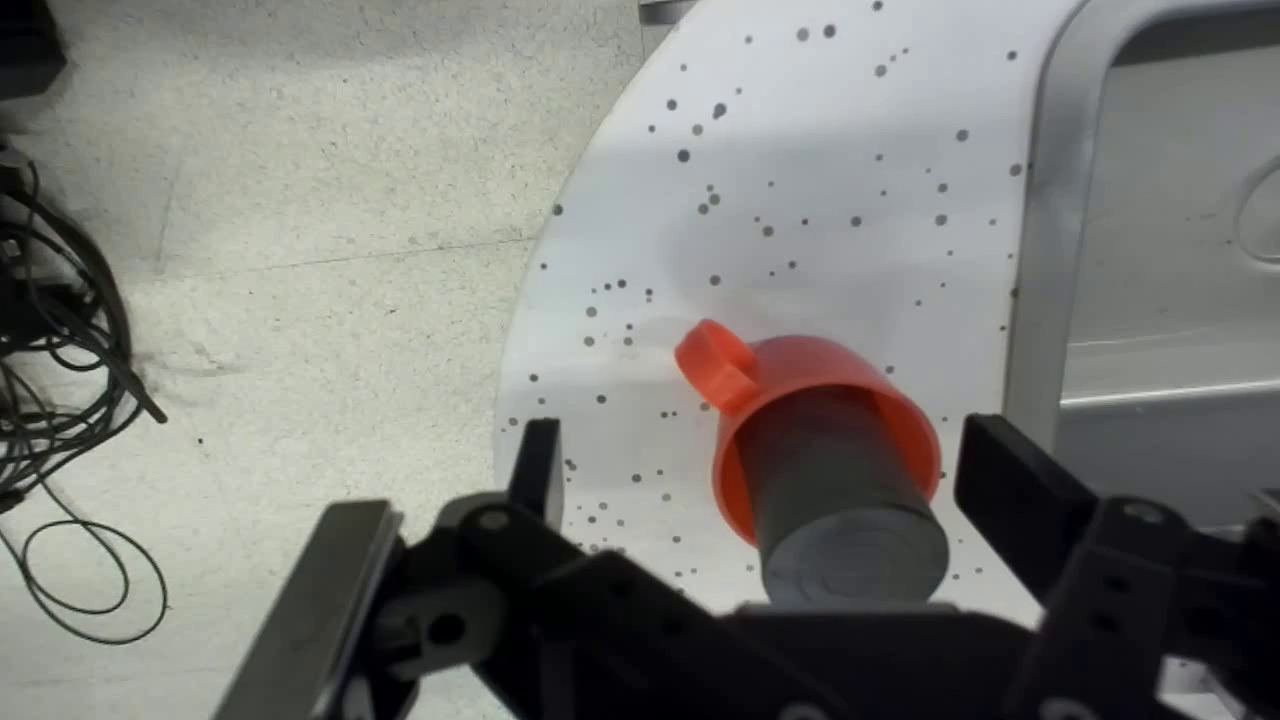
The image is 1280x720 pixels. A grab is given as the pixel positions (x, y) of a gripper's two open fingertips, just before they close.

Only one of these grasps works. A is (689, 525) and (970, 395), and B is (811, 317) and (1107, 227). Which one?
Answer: A

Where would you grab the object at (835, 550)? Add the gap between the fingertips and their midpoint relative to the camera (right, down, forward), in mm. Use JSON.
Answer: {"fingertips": [[701, 484], [954, 422]], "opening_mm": 60, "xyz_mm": [44, 22, 173]}

